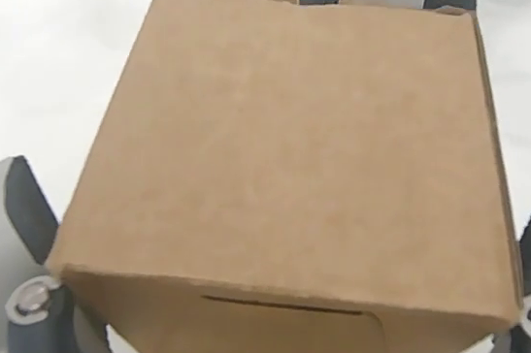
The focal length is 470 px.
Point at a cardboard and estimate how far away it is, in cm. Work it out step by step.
Position in the image: (290, 197)
Opposite edges: (100, 129), (514, 243)
Span in pixels = sqrt((514 - 100)^2 + (243 - 129)^2) = 429 px
Actual span ≈ 8.2 cm
Depth = focal length * actual span / span in pixels = 470 * 8.2 / 429 = 9.0 cm
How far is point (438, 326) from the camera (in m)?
0.086
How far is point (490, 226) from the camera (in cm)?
8.6
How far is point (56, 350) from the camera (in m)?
0.073
